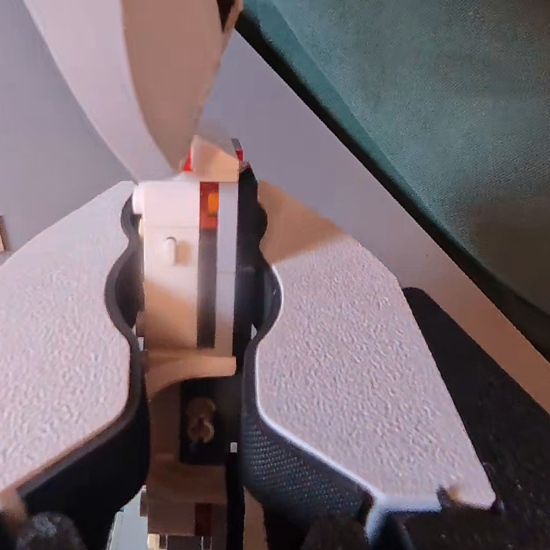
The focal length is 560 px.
The image puts the spot at (451, 253) at a depth of 11.2in.
The distance of the spot at (451, 253) from the spot at (131, 475) is about 9.3in.
The spot at (365, 194) lies at roughly 10.8in from the camera.
The real-world distance between the spot at (17, 92) and the spot at (323, 113) is approximately 5.8in.
The spot at (131, 475) sits 3.0in from the camera.
The spot at (365, 194) lies at a distance from the spot at (415, 26) of about 3.1in.
